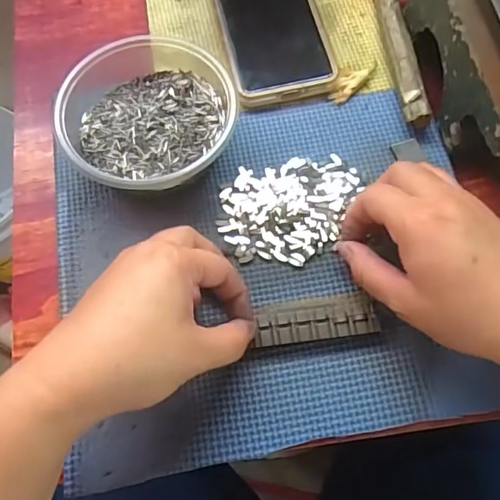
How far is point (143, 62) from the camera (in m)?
0.309
